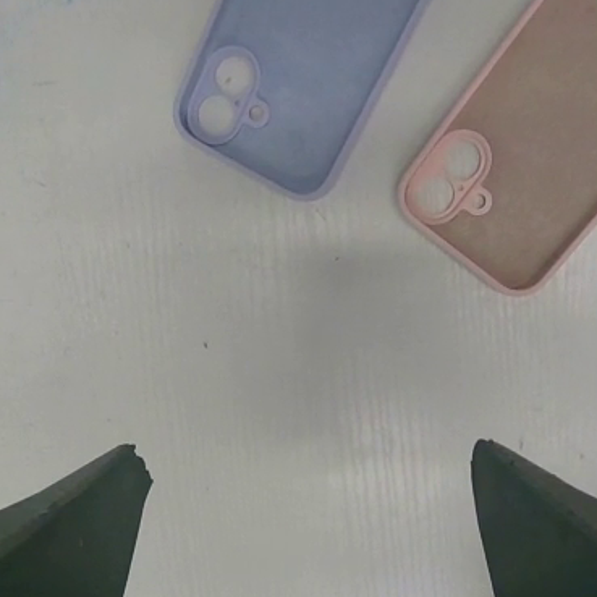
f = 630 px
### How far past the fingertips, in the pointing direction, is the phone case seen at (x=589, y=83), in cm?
17.1 cm from the fingertips.

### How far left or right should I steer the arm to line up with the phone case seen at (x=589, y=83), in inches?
That's 4.4 in right.

